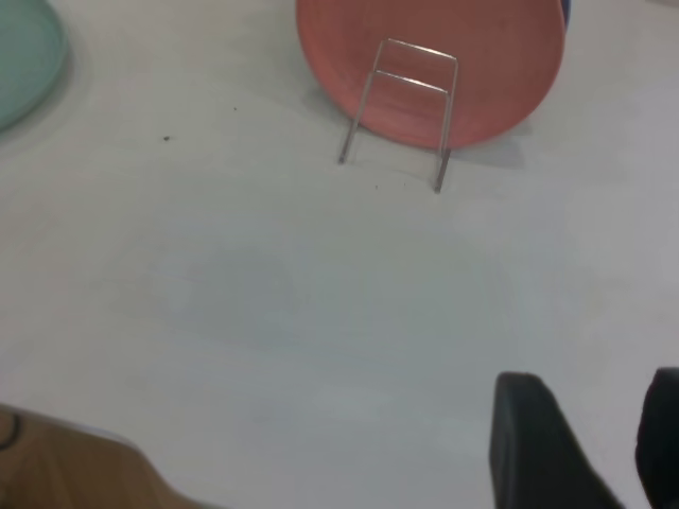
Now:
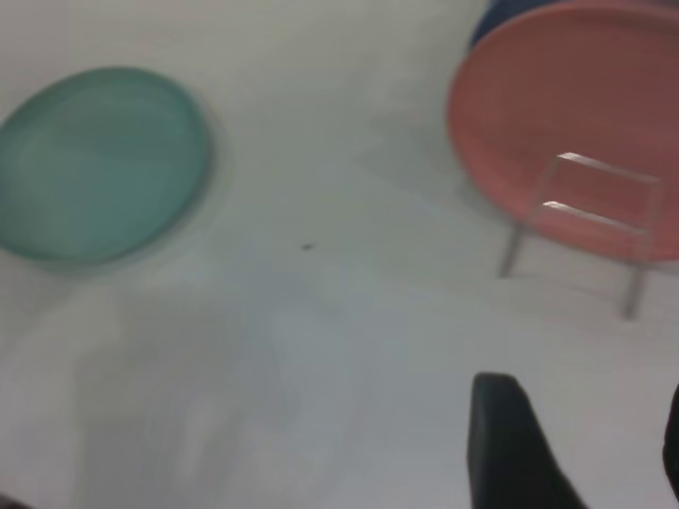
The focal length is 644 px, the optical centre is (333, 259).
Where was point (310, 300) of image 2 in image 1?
[170, 180]
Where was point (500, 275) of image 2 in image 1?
[338, 161]
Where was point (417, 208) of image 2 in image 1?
[267, 109]
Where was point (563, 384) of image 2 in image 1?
[389, 239]
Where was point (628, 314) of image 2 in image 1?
[438, 189]
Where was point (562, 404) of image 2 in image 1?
[389, 253]
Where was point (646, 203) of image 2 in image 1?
[450, 101]
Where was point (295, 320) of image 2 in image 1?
[156, 196]
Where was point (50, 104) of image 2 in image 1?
out of view
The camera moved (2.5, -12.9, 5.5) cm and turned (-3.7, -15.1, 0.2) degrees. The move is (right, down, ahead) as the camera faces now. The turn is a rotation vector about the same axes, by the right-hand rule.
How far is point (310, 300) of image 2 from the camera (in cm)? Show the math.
Match in image 1: (170, 180)
Lens distortion: small
Without the rotation = (170, 180) rotated by (3.7, 15.1, -0.2) degrees = (342, 141)
Parallax in y = 141 - 300 = -159 px
Pixels from centre = 141 - 259 = -118 px
Depth = (focal length * move down - pixels from centre * move ahead) / parallax = (644 * (-12.9) - (-118) * 5.5) / (-159) = (-8307.6 - (-649)) / (-159) = -7658.6 / (-159) = 48.2 cm
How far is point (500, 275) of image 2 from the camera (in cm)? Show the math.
Match in image 1: (338, 161)
Lens distortion: small
Without the rotation = (338, 161) rotated by (3.7, 15.1, -0.2) degrees = (513, 113)
Parallax in y = 113 - 275 = -162 px
Pixels from centre = 113 - 259 = -146 px
Depth = (focal length * move down - pixels from centre * move ahead) / parallax = (644 * (-12.9) - (-146) * 5.5) / (-162) = (-8307.6 - (-803)) / (-162) = -7504.6 / (-162) = 46.3 cm
